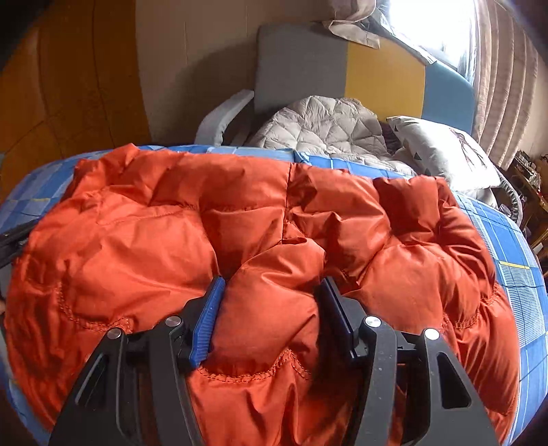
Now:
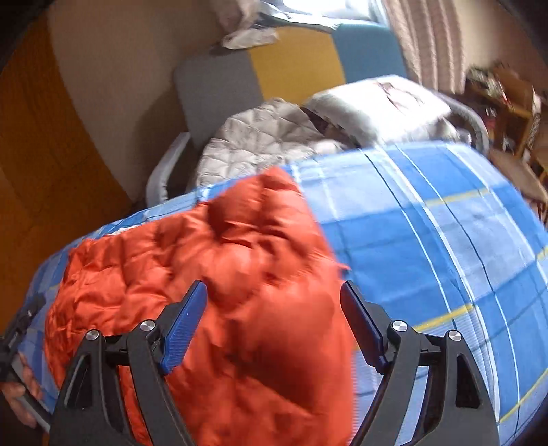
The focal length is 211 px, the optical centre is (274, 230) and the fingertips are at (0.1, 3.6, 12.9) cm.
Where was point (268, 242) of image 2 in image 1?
[473, 262]
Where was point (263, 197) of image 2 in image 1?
[440, 208]
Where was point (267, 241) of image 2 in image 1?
[472, 261]
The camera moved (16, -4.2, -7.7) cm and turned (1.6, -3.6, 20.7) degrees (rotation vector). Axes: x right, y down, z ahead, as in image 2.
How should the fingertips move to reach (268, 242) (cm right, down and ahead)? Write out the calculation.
In image 1: (473, 262)
Lens distortion: too large to triangulate
Depth by eye ≈ 16.8 cm
Right of the camera = (x - centre x) × depth / focal length = (268 - 274) × 16.8 / 211 = -0.5 cm
Down from the camera = (y - centre y) × depth / focal length = (242 - 230) × 16.8 / 211 = 1.0 cm
From the fingertips = (right, down, depth) - fingertips = (-0.5, 1.0, 16.8) - (0.1, 3.6, 12.9) = (-0.6, -2.6, 3.9) cm
If I closed now, would that point be between the fingertips? no
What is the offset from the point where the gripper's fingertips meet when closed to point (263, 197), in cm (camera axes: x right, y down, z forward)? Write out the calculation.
In image 1: (440, 208)
Lens distortion: too large to triangulate
Depth by eye ≈ 20.9 cm
Right of the camera = (x - centre x) × depth / focal length = (263 - 274) × 20.9 / 211 = -1.1 cm
Down from the camera = (y - centre y) × depth / focal length = (197 - 230) × 20.9 / 211 = -3.3 cm
From the fingertips = (right, down, depth) - fingertips = (-1.1, -3.3, 20.9) - (0.1, 3.6, 12.9) = (-1.2, -6.9, 8.0) cm
If I closed now, would that point be between the fingertips? no
